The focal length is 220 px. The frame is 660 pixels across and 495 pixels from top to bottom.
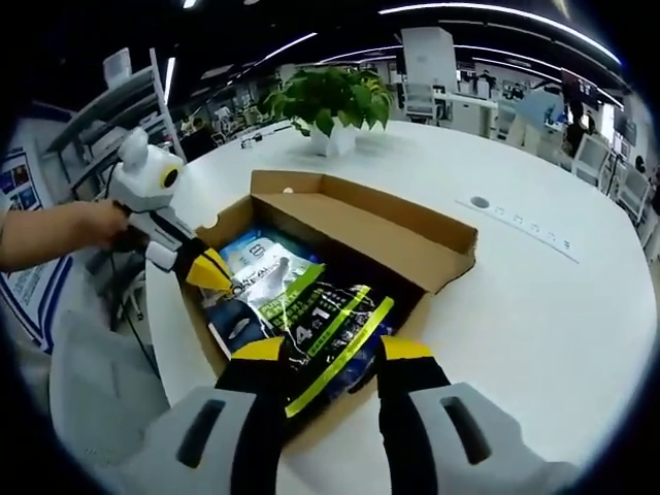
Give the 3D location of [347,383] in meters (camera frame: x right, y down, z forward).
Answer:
(0.011, 0.094, 0.125)

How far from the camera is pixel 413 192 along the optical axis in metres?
0.411

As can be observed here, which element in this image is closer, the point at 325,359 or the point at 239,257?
the point at 325,359

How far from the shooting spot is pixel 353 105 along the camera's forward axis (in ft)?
1.623

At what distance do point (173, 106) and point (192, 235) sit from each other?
673.4 cm

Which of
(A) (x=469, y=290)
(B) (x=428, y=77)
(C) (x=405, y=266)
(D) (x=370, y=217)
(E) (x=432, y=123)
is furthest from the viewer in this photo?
(B) (x=428, y=77)

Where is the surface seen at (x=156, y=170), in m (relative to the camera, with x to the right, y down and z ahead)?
(-0.175, -0.073, 0.156)

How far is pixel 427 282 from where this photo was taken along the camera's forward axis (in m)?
0.156

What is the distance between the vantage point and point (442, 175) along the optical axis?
44.9 centimetres

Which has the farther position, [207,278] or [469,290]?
[469,290]

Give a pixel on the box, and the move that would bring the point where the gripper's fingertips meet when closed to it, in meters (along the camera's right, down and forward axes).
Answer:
(413,242), offset (0.089, -0.057, 0.125)

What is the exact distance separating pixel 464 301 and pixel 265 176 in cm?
33.9

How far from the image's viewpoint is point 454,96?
221.0 cm

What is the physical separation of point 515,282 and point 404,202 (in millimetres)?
203

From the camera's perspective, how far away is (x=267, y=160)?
75.3cm

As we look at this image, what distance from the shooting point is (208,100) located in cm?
439.6

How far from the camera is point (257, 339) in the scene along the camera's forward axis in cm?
15.6

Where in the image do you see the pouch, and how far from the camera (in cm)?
(309, 315), 17.1 cm

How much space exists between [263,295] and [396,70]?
20.242 ft
